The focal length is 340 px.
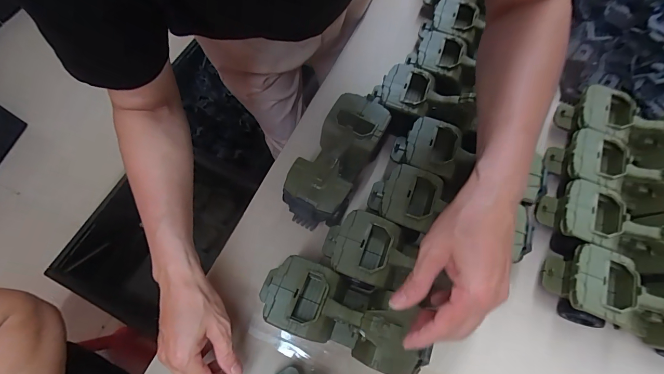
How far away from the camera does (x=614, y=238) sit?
0.398 m

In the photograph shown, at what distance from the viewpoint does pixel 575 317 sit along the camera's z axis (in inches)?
16.05

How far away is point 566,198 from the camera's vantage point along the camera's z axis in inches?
16.64

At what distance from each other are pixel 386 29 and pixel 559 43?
40.6 centimetres

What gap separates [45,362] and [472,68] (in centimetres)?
61.9

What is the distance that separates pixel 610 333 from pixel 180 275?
50.8cm

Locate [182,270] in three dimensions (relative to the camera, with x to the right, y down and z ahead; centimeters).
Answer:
(-14.9, 8.3, 33.8)

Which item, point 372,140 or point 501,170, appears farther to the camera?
point 372,140

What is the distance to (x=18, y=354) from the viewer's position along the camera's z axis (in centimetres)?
32.2

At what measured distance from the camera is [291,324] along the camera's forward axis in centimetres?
36.1

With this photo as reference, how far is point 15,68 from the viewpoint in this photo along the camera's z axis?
148.8 centimetres

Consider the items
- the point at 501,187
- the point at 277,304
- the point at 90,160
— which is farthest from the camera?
the point at 90,160

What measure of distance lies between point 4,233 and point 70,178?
0.289 m

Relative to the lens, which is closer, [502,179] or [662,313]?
[502,179]

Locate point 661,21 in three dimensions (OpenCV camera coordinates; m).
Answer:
(0.486, -0.243, 0.512)

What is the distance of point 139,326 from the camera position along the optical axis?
3.262 ft

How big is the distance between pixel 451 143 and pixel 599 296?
0.236m

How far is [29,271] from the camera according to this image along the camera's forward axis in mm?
1188

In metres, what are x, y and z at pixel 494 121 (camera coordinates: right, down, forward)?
(0.134, -0.054, 0.284)

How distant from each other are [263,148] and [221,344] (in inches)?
30.79

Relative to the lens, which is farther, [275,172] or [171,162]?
[275,172]

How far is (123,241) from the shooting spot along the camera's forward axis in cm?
96.0

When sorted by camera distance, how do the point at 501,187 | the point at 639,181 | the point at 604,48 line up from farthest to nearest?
the point at 604,48
the point at 639,181
the point at 501,187
